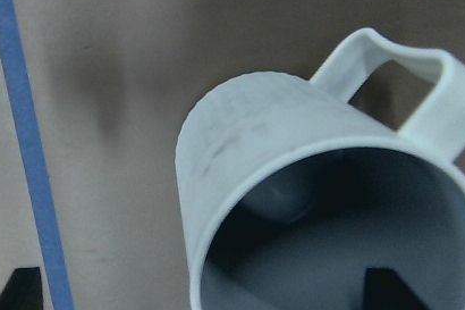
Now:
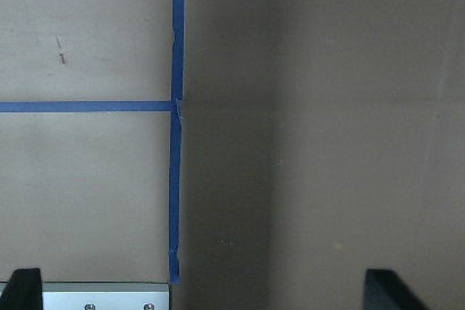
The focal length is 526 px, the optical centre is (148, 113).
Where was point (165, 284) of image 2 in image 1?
out of view
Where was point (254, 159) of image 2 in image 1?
out of view
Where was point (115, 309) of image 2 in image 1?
out of view
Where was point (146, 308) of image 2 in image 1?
out of view
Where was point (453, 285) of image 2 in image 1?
out of view
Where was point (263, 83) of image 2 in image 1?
out of view
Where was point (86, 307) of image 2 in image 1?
out of view
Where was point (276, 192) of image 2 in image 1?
out of view
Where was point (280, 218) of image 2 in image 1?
out of view
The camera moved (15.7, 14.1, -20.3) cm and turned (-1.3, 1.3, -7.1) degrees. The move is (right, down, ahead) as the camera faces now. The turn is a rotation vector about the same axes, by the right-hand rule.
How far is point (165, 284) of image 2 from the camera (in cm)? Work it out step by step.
Same point in image 1: out of view, so can't triangulate
Depth ≈ 54.1 cm
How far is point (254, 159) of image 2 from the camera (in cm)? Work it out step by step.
Same point in image 1: out of view, so can't triangulate
Depth ≈ 49.9 cm
